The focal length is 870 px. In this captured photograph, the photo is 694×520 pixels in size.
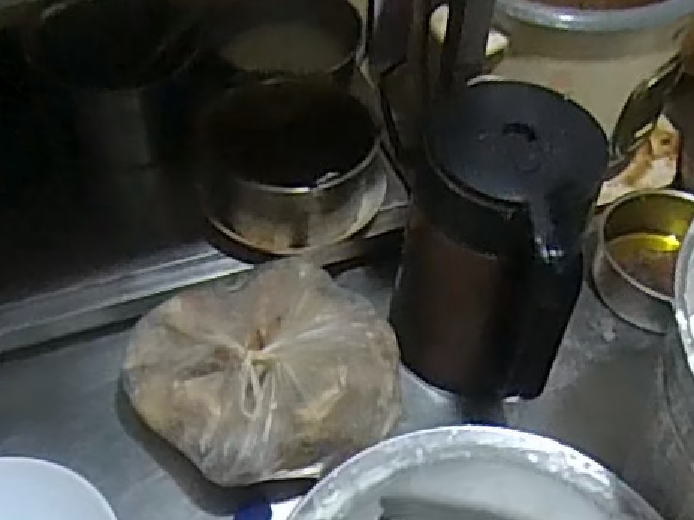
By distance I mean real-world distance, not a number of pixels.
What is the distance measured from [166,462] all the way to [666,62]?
0.576 meters

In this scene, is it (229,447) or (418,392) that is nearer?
(229,447)

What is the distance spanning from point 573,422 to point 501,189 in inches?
10.95

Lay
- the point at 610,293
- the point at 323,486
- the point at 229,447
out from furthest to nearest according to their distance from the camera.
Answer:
the point at 610,293 → the point at 229,447 → the point at 323,486

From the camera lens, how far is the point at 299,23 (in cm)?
94.1

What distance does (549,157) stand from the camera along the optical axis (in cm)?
62.9

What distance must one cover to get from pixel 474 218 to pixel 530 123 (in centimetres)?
8.3

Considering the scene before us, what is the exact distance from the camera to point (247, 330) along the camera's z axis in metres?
0.673

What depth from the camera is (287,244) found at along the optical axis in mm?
765

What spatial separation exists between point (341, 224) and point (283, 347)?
0.624 feet

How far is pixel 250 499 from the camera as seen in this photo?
68.5 cm

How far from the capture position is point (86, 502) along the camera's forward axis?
62.5 cm

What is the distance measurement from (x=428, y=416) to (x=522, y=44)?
1.119 feet

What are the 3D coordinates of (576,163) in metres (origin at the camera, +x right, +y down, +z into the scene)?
(0.165, -0.069, 0.630)

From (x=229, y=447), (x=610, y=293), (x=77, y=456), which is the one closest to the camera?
(x=229, y=447)

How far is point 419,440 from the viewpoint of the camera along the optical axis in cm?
57.5

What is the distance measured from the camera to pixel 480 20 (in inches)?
26.35

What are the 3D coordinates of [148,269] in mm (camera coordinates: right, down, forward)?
(-180, 9, 785)

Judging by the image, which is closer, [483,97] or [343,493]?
[343,493]

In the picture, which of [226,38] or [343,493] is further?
[226,38]

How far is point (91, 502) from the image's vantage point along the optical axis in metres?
0.625

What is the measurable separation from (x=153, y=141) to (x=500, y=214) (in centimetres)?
42.0

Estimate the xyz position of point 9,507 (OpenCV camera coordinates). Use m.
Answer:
(-0.242, 0.178, 0.620)
